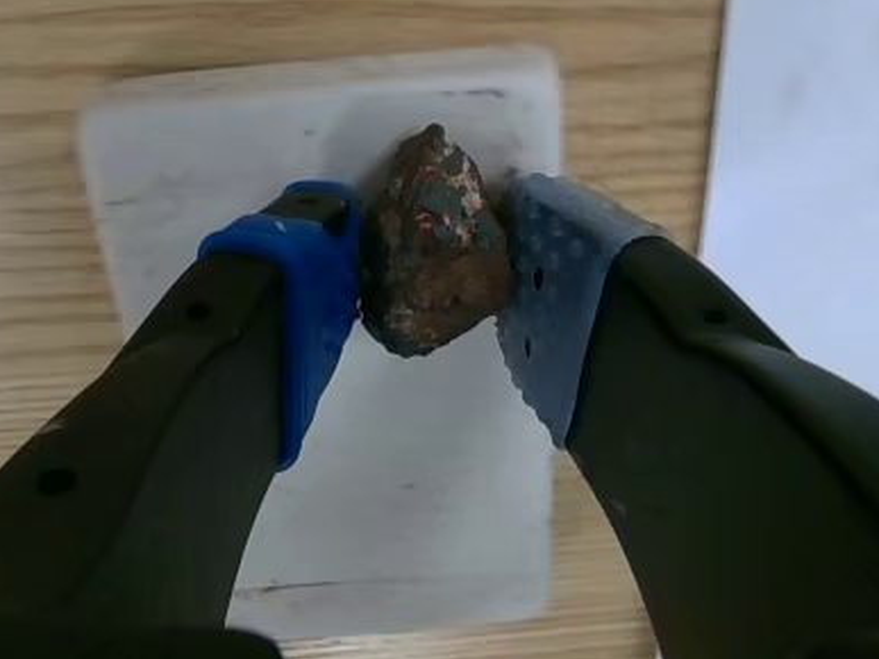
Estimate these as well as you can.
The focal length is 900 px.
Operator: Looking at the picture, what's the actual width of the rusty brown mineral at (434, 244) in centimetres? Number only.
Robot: 1.9
